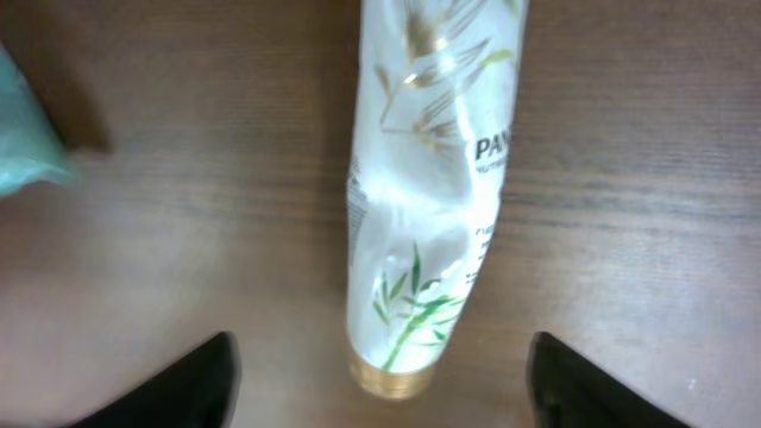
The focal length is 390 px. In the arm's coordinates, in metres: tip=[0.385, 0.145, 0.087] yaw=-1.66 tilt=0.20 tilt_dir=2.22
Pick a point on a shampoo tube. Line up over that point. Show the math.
Shampoo tube: pixel (440, 49)
Spot straight below the gripper: (397, 240)
Gap right in the picture ≈ 0.009 m
Gap up in the picture ≈ 0.064 m
Picture right, in the arm's axes = (cos(yaw), sin(yaw)) = (cos(-1.66), sin(-1.66)) = (-0.089, -0.996)
Picture up, in the arm's axes = (-sin(yaw), cos(yaw)) = (0.996, -0.089)
Move = gap right · picture right + gap up · picture up = 0.009 · (-0.089, -0.996) + 0.064 · (0.996, -0.089) = (0.063, -0.015) m
New position = tip + move = (0.385, 0.145) + (0.063, -0.015) = (0.448, 0.130) m
Length of the move = √(0.063² + (-0.015)²) = 0.065 m
Lined up to begin with (within 0.02 m)? 0.065 ≥ 0.02, so no
